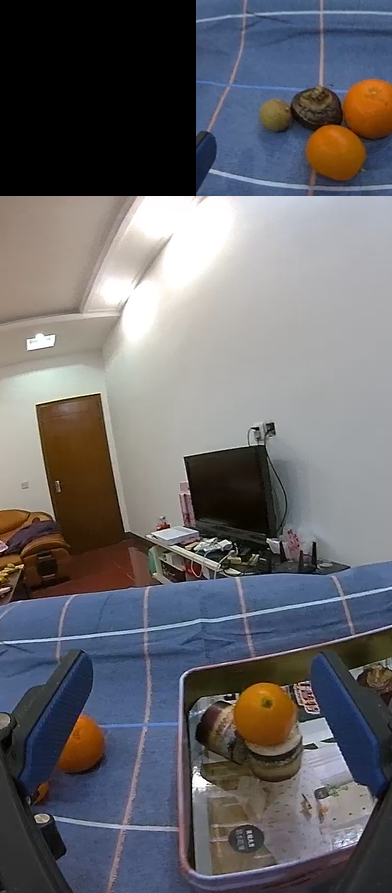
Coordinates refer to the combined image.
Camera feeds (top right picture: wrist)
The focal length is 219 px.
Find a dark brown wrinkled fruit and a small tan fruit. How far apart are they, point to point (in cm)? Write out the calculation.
Dark brown wrinkled fruit: at (316, 108), depth ≈ 16.1 cm
Small tan fruit: at (275, 120), depth ≈ 15.9 cm
Difference across the image ≈ 3.2 cm
Depth difference = 16.1 - 15.9 = 0.2 cm
Distance = sqrt(difference across the image^2 + depth difference^2) = sqrt(3.2^2 + 0.2^2) = 3.2 cm
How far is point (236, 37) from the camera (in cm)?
24.7
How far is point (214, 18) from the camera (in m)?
0.256
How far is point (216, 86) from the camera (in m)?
0.211
